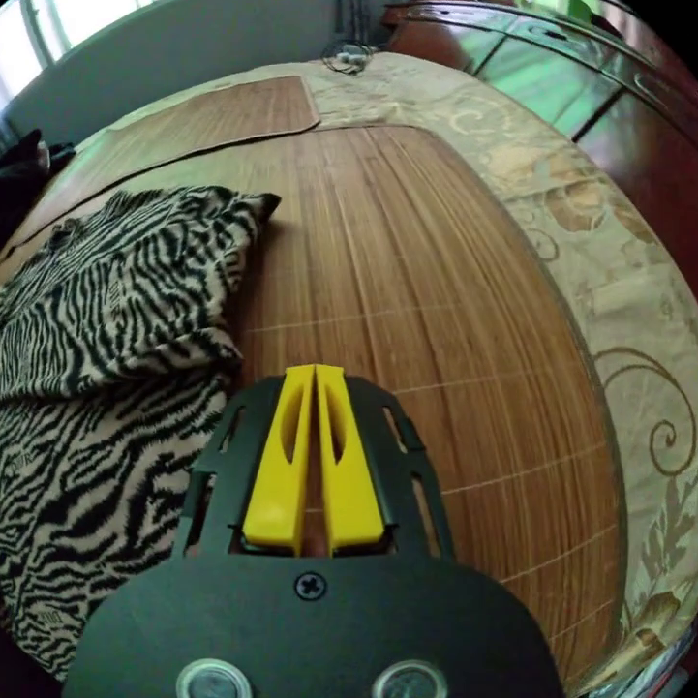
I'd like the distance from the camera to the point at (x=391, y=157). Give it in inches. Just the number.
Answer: 12.7
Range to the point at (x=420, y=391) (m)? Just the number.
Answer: 0.180
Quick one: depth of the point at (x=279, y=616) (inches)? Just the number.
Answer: 1.3
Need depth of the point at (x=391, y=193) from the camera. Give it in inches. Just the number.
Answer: 11.1
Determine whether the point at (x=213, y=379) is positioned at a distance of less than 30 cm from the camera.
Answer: yes
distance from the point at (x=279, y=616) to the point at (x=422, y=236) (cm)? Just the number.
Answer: 27.9
